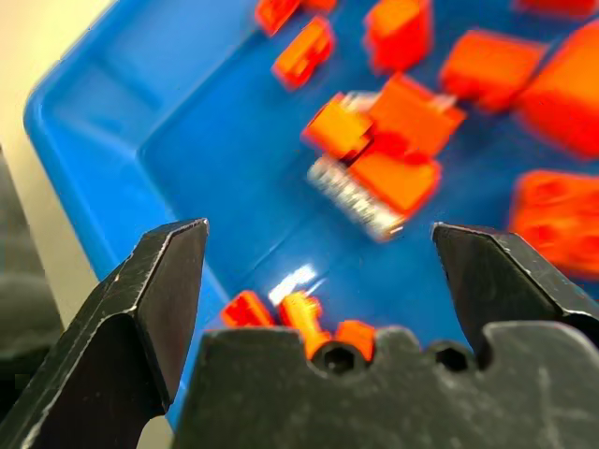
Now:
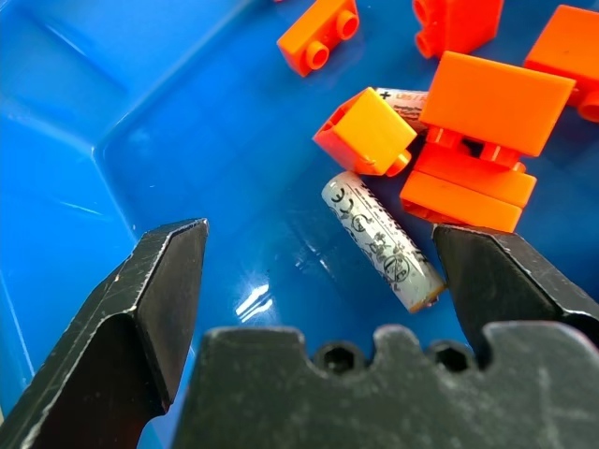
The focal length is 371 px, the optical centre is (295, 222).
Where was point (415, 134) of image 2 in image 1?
[368, 122]
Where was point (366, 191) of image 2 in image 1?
[340, 165]
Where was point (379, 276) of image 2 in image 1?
[354, 227]
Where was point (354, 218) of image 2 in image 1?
[332, 184]
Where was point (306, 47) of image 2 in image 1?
[294, 66]
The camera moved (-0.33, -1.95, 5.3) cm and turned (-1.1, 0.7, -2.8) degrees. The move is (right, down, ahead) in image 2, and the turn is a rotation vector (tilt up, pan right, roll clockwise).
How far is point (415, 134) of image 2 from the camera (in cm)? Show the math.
Same point in image 1: (368, 122)
Lens distortion: small
With the camera's turn undone = (368, 122) rotated by (1.1, -0.7, 2.8) degrees = (369, 118)
Disparity in x = 369 - 415 = -46 px
Pixels from centre = 369 - 295 = 74 px
Depth = (focal length * move right - pixels from centre * move ahead) / disparity = (371 * (-0.33) - 74 * 5.3) / (-46) = (-122.43 - 392.2) / (-46) = -514.63 / (-46) = 11.2 cm
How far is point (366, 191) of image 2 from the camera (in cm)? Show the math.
Same point in image 1: (340, 165)
Lens distortion: small
With the camera's turn undone = (340, 165) rotated by (1.1, -0.7, 2.8) degrees = (338, 160)
Disparity in y = 160 - 191 = -31 px
Pixels from centre = 160 - 222 = -62 px
Depth = (focal length * move down - pixels from centre * move ahead) / disparity = (371 * (-1.95) - (-62) * 5.3) / (-31) = (-723.45 - (-328.6)) / (-31) = -394.85 / (-31) = 12.7 cm
